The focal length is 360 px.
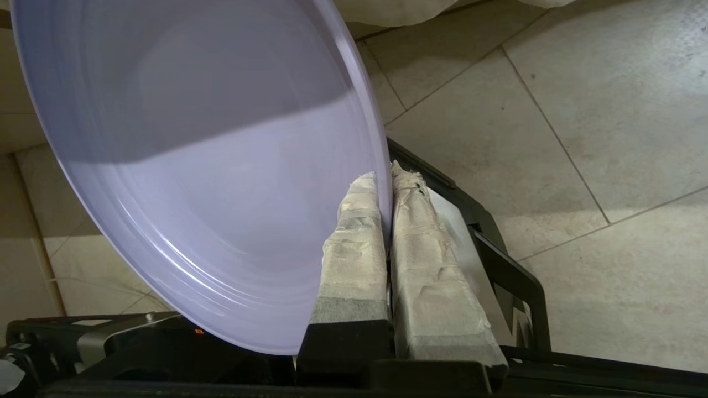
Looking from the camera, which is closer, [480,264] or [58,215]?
[480,264]

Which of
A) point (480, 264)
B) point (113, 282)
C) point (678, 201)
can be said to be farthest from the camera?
point (113, 282)

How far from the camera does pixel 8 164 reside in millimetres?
1221

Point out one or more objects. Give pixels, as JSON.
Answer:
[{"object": "smooth round lilac plate", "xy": [210, 166]}]

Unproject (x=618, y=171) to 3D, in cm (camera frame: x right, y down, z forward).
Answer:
(40.0, -4.4, 53.4)

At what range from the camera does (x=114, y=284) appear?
1203 millimetres

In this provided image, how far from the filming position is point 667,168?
508mm

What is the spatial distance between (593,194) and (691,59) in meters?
0.212

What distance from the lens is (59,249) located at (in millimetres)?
1306

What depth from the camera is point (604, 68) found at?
51.2 centimetres

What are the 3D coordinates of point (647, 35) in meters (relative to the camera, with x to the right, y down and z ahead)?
(0.401, -0.227, 0.483)

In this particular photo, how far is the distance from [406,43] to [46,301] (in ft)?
5.201

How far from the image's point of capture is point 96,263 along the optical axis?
1225mm

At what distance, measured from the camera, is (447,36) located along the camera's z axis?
1.948ft

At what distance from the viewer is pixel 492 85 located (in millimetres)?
582

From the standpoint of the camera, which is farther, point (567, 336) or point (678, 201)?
point (567, 336)

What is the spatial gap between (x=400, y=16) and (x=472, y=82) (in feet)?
0.968

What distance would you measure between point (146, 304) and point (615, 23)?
1.377m
